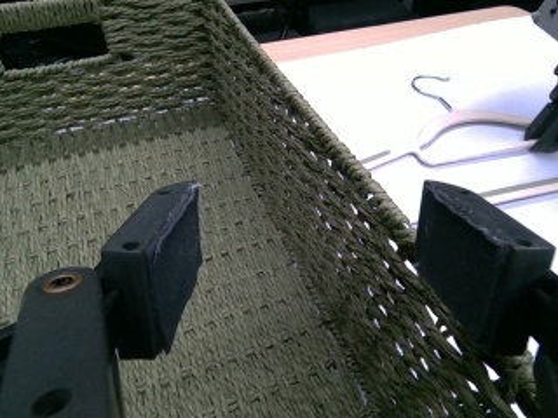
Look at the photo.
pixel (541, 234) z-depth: 29.5 centimeters.
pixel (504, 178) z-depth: 33.8 centimeters.
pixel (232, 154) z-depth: 34.5 centimeters.
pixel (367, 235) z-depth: 16.7 centimeters.
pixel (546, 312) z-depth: 7.0 centimeters.
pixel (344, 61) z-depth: 48.1 centimeters.
